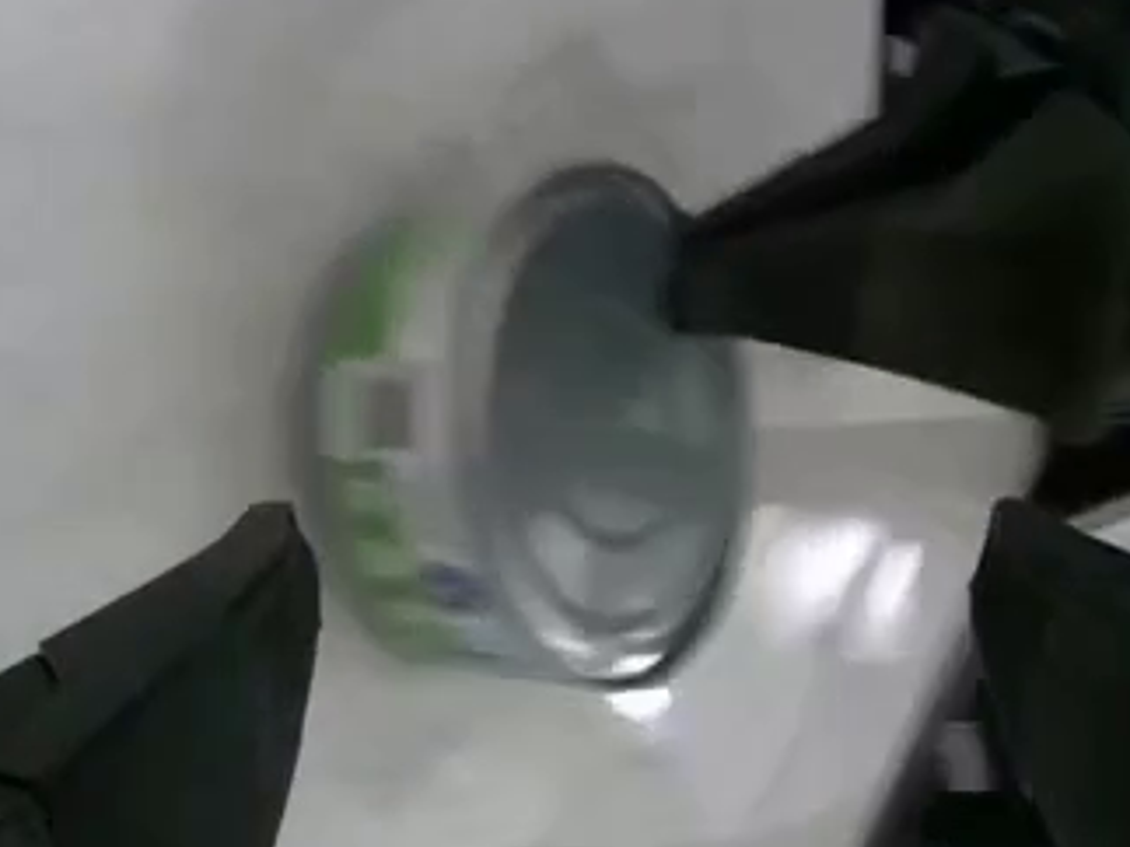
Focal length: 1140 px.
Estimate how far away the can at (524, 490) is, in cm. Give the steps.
Real size ~ 7.6 cm
Endpoints: (524, 194), (524, 673)
Size in the image = 673 - 194 = 479 px
Depth = focal length * real size / size in the image = 1140 * 7.6 / 479 = 18.1 cm
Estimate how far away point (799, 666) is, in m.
0.309
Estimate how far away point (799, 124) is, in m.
0.341
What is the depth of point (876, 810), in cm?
34.2
